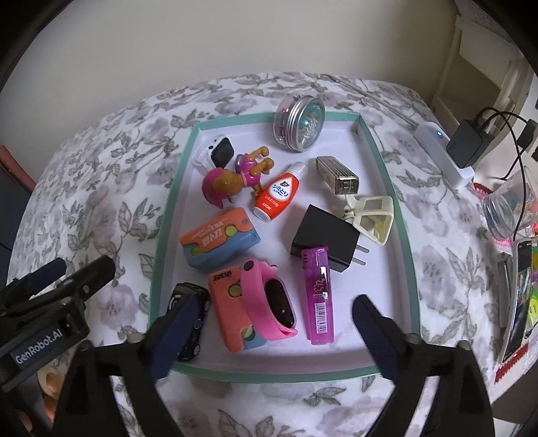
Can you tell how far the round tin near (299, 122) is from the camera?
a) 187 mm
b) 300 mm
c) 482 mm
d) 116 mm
a
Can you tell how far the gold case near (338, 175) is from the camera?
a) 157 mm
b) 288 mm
a
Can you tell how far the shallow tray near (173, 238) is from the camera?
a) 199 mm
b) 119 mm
a
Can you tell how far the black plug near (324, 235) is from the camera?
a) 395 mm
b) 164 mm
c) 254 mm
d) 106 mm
b
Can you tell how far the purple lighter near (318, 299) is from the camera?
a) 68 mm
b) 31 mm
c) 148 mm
c
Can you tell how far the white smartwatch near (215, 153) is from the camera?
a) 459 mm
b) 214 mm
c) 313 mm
b
